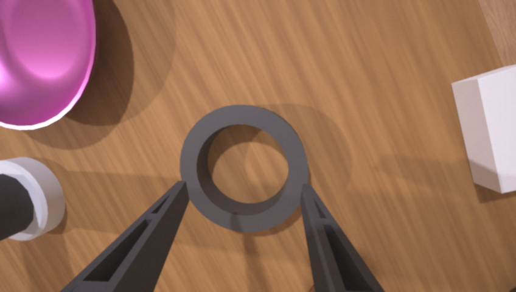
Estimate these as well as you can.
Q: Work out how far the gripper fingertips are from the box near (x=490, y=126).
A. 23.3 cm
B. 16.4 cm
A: B. 16.4 cm
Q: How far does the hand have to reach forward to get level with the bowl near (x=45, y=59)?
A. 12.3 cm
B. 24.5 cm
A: A. 12.3 cm
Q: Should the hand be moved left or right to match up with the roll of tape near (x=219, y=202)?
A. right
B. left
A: B. left
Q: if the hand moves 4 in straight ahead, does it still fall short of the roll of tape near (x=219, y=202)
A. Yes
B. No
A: B. No
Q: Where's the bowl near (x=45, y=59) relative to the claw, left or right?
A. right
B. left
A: B. left
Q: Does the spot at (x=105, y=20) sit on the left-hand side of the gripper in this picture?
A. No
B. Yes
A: B. Yes
